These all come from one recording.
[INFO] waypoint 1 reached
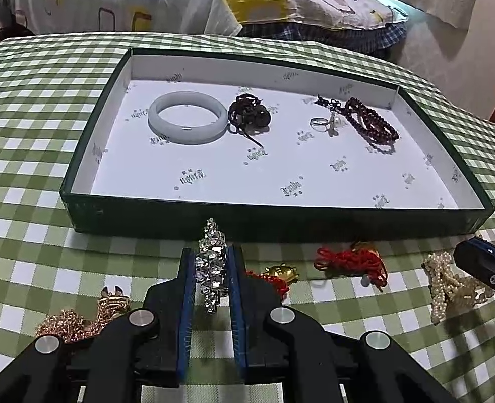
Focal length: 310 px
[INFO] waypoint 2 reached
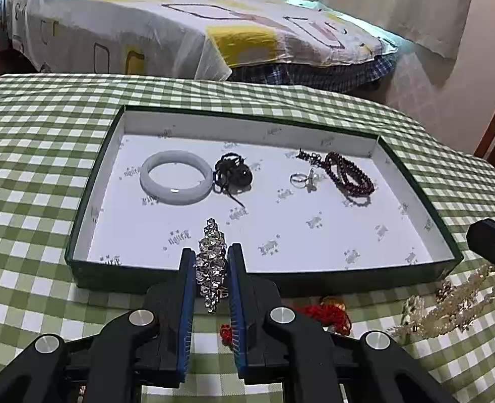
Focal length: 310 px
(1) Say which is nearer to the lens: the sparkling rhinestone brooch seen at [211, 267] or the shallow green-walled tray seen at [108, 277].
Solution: The sparkling rhinestone brooch
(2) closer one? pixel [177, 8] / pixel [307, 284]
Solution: Pixel [307, 284]
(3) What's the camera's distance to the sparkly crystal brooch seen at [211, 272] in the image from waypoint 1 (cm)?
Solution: 11.9 cm
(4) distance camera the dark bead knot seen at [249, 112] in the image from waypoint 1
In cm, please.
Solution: 25.5 cm
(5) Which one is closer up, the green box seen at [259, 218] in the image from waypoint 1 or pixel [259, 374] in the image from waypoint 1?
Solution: Pixel [259, 374] in the image from waypoint 1
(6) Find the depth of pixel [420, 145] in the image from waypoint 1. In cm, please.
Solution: 31.2 cm
